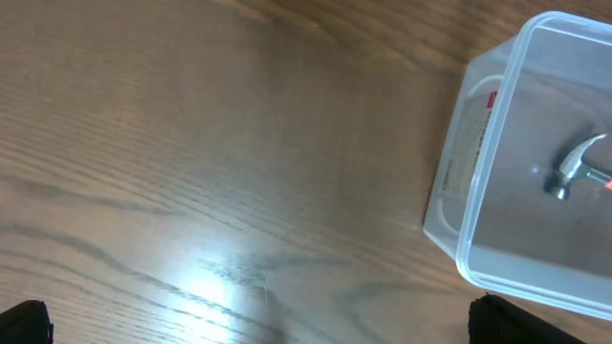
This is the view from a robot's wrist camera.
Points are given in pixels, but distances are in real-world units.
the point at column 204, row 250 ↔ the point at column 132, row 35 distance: 196 mm.
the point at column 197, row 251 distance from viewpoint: 357 mm.
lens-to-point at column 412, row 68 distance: 363 mm.
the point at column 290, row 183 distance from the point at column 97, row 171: 170 mm.
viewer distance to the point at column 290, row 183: 360 mm.
